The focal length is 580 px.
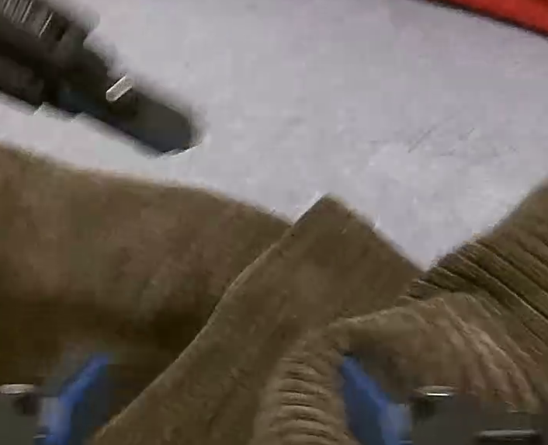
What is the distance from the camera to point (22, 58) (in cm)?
15.7

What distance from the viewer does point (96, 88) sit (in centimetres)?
17.0

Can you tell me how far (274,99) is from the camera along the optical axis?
58.9cm

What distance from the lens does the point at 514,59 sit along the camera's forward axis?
27.55 inches

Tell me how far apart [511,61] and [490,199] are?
1.073 ft

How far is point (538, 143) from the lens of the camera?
535mm

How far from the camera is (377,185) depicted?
472mm

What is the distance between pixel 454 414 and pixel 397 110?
1.693 feet

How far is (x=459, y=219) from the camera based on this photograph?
438 mm

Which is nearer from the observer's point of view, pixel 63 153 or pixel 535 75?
pixel 63 153

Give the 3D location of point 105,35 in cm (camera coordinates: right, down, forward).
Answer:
(-22.8, -25.9, 75.1)

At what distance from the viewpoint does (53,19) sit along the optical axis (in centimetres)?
15.2

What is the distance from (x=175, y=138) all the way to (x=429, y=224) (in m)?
0.286

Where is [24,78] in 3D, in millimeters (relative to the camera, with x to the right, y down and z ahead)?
(-77, -46, 167)

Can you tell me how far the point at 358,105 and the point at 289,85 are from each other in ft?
0.266

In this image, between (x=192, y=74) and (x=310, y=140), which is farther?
(x=192, y=74)

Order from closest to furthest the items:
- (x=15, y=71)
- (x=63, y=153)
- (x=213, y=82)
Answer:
(x=15, y=71), (x=63, y=153), (x=213, y=82)
